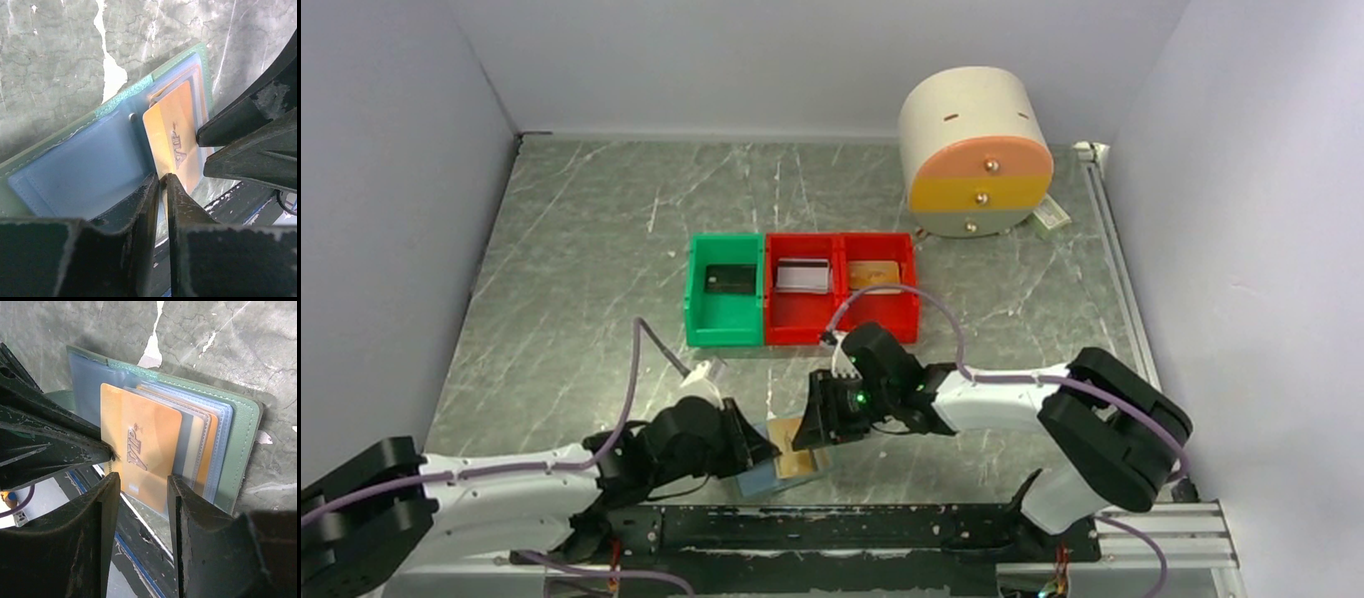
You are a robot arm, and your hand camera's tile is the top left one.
Q1. Is the target, the card holder at x=81, y=167, left or right of where the fingers are?
A1. left

